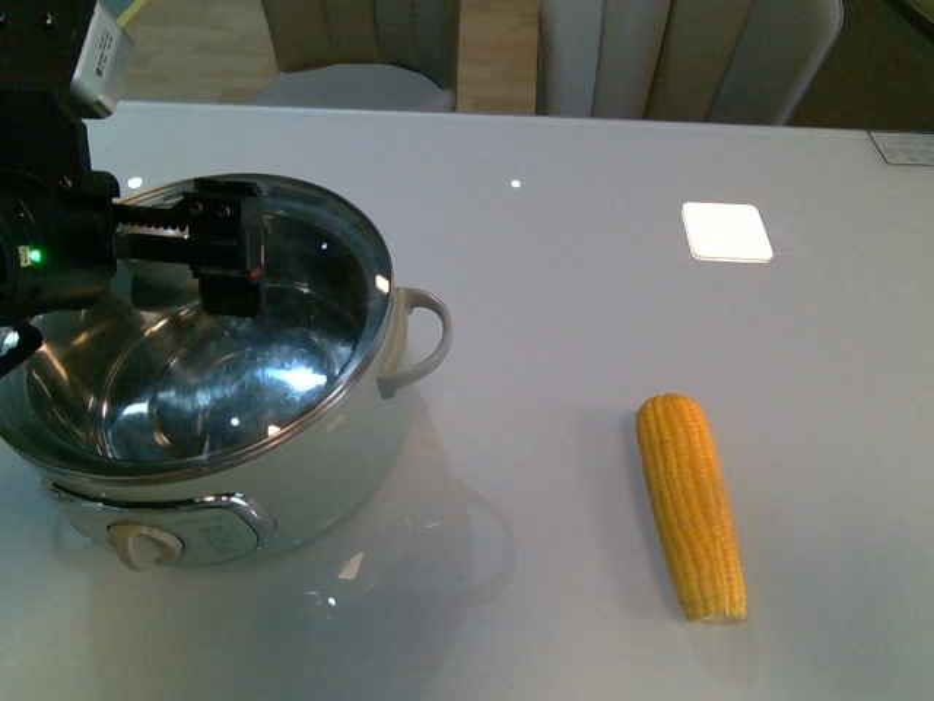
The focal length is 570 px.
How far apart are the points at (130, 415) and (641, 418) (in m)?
0.37
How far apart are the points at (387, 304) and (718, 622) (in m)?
0.29
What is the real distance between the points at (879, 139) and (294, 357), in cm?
77.3
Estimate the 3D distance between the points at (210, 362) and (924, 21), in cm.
166.5
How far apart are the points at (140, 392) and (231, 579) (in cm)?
17.7
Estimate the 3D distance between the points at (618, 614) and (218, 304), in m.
0.32
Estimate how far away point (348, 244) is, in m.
0.40
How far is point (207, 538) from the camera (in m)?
0.31
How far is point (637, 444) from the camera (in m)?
0.42
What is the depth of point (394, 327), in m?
0.35
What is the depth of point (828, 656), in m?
0.37
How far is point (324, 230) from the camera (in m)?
0.41
